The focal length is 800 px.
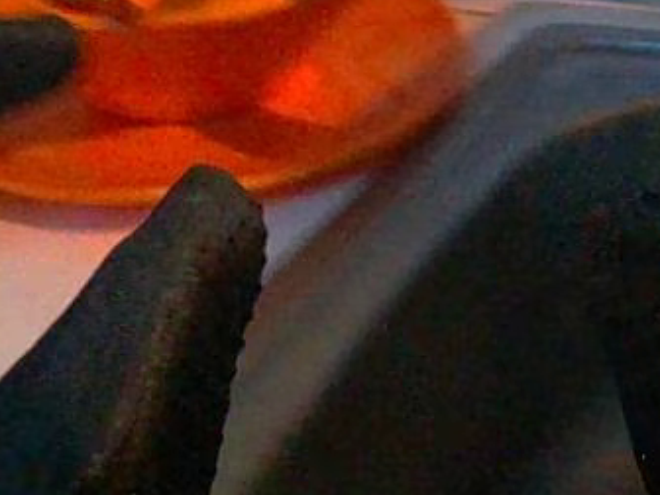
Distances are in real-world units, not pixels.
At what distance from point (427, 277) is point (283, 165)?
0.202ft

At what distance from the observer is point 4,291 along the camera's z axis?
0.236 meters

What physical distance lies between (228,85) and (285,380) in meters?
0.130

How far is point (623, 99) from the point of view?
0.960 ft

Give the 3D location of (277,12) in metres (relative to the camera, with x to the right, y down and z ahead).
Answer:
(-0.017, -0.075, 0.246)

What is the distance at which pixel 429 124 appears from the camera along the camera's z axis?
28.2cm

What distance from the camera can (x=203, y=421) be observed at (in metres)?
0.077

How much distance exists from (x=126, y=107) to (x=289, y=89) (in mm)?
64

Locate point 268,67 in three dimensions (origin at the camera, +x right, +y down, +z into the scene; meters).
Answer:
(-0.023, -0.066, 0.282)

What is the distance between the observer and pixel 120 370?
0.218 feet

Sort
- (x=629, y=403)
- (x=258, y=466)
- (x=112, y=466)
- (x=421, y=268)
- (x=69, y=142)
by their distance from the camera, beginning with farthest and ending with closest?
(x=69, y=142)
(x=421, y=268)
(x=258, y=466)
(x=629, y=403)
(x=112, y=466)

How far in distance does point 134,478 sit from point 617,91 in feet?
0.908

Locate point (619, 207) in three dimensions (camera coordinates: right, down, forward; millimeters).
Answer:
(36, -5, 97)

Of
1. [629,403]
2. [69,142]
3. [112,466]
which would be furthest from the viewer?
[69,142]

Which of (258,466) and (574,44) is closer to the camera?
(258,466)

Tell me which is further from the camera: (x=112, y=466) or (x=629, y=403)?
(x=629, y=403)

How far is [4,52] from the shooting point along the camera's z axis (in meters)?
0.133

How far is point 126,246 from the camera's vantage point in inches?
3.32

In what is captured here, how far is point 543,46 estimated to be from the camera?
0.332 metres

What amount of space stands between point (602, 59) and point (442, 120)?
82mm

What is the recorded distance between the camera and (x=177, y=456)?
7.1cm

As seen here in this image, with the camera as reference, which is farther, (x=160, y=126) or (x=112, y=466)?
(x=160, y=126)

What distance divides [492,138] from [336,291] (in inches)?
3.80
